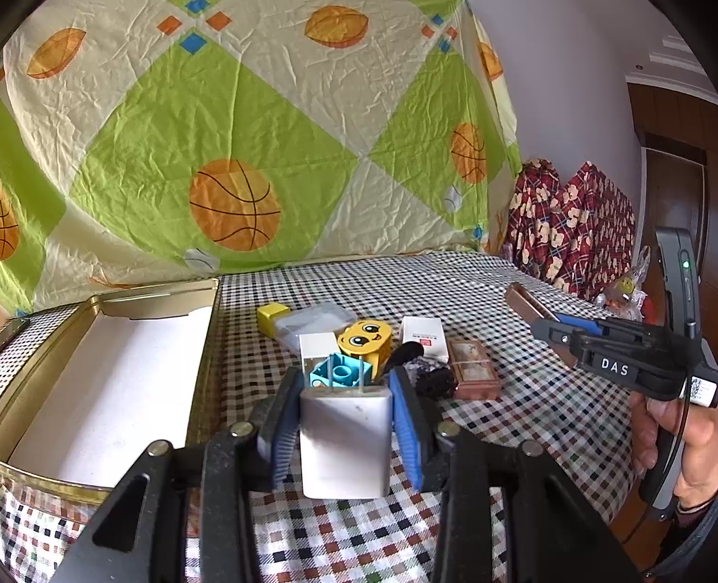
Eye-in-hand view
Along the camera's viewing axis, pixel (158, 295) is 297 mm out.
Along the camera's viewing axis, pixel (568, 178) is 849 mm out.
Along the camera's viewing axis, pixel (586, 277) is 718 mm out.
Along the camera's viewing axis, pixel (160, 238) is 384 mm out.
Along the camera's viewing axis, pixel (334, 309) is 319 mm out.
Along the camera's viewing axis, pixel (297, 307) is 373 mm out.
